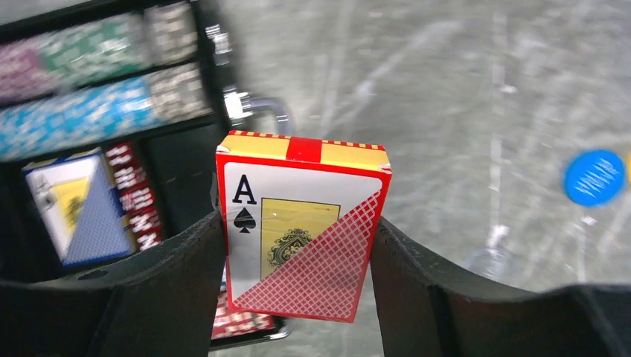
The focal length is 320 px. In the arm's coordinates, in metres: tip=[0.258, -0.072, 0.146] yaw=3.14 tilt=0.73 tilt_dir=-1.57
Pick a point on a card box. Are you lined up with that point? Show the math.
Card box: at (303, 186)
Spot straight below the gripper: (301, 218)
Error right in the picture ≈ 0.002 m
Error up in the picture ≈ 0.020 m
Picture right, in the arm's axes = (cos(yaw), sin(yaw)) = (cos(3.14), sin(3.14)) = (-1.000, 0.002)
Picture up, in the arm's axes = (-sin(yaw), cos(yaw)) = (-0.002, -1.000)
Move = error right × picture right + error up × picture up = 0.002 × (-1.000, 0.002) + 0.020 × (-0.002, -1.000) = (-0.002, -0.020) m
Target = tip + move = (0.258, -0.072) + (-0.002, -0.020) = (0.256, -0.092) m
Distance to move = √((-0.002)² + (-0.020)²) = 0.02010 m
Lined up (within 0.02 m)? 0.02010 ≥ 0.02, so no
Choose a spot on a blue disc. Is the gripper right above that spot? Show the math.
Blue disc: at (594, 174)
Spot straight below the gripper: (301, 218)
Error right in the picture ≈ 0.247 m
Error up in the picture ≈ 0.006 m
Picture right, in the arm's axes = (cos(yaw), sin(yaw)) = (cos(3.14), sin(3.14)) = (-1.000, 0.002)
Picture up, in the arm's axes = (-sin(yaw), cos(yaw)) = (-0.002, -1.000)
Move = error right × picture right + error up × picture up = 0.247 × (-1.000, 0.002) + 0.006 × (-0.002, -1.000) = (-0.247, -0.006) m
Target = tip + move = (0.258, -0.072) + (-0.247, -0.006) = (0.011, -0.078) m
Distance to move = √((-0.247)² + (-0.006)²) = 0.247 m
Lined up (within 0.02 m)? 0.247 ≥ 0.02, so no
